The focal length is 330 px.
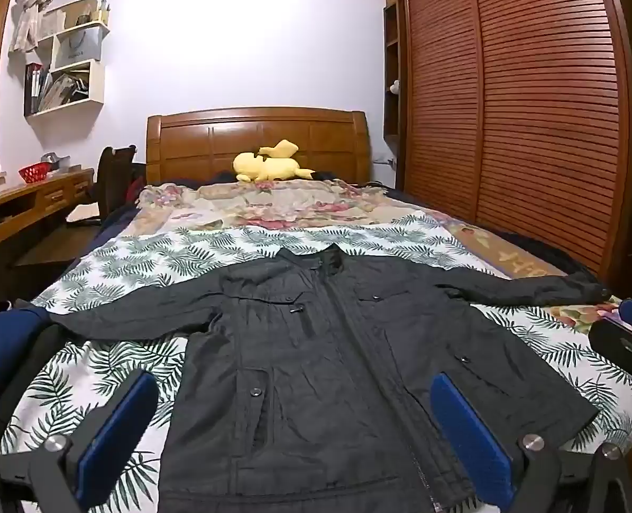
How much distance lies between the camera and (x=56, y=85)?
135.0 cm

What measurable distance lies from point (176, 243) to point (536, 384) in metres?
0.973

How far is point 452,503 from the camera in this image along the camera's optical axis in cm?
21.2

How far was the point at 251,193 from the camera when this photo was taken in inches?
65.44

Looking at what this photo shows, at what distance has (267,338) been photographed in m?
0.492

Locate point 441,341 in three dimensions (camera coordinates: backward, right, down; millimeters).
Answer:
(-474, 201, 131)

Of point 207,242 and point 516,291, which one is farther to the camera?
point 207,242

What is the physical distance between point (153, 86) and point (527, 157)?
6.926ft

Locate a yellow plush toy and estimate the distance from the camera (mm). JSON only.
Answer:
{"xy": [268, 165], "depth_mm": 1820}

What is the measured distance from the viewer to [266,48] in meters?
1.839

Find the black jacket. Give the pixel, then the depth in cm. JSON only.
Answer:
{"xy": [314, 381], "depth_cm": 39.2}

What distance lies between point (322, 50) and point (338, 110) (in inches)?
18.05

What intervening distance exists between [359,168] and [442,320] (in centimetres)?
177.1

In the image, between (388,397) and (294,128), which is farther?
(294,128)

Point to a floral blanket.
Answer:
[276, 205]

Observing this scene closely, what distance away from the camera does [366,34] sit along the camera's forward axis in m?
1.926

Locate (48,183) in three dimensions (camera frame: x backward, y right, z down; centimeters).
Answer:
(-124.3, -138.2, -41.9)

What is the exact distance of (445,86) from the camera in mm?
1365

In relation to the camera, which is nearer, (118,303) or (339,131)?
(118,303)

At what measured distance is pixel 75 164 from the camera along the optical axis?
5.695ft
